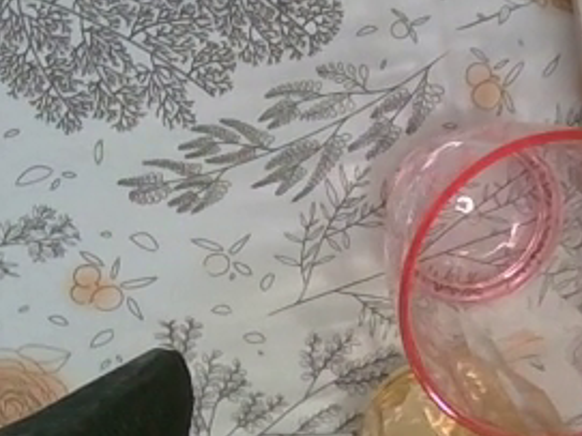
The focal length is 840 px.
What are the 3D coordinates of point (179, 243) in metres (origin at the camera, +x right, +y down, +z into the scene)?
(-0.036, 0.009, 0.287)

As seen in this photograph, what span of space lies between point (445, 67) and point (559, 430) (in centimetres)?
12.6

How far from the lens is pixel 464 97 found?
0.922 feet

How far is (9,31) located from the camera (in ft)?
0.881

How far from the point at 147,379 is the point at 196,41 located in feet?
0.528

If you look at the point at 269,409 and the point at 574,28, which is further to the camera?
the point at 269,409

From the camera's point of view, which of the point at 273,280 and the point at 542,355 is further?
the point at 273,280

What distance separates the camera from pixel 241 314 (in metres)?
0.294

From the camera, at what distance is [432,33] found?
27.5 centimetres

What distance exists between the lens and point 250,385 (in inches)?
11.83

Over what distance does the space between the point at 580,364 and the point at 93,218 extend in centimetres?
16.1

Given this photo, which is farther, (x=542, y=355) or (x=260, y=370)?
(x=260, y=370)

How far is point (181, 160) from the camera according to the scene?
0.920 feet

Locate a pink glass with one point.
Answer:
(550,286)

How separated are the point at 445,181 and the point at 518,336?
11.0cm

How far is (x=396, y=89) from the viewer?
0.915 ft

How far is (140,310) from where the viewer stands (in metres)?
0.291

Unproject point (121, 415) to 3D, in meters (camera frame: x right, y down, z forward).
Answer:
(-0.023, 0.028, 0.121)
